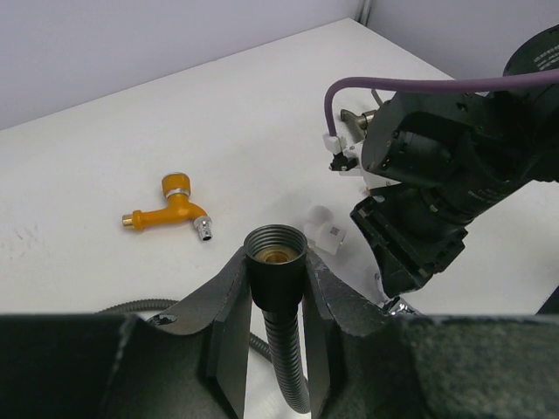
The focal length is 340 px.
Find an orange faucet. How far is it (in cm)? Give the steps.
Position in the image: (175, 183)
Endpoints: (167, 223), (175, 173)
Size in pixels = √((175 - 167)² + (223 - 173)²) = 51 px
Actual size ≈ 7.0 cm
Depth = focal length · actual size / size in pixels = 340 · 7.0 / 51 = 46.7 cm
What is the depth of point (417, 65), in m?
0.758
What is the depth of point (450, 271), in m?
0.452
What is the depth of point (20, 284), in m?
0.398
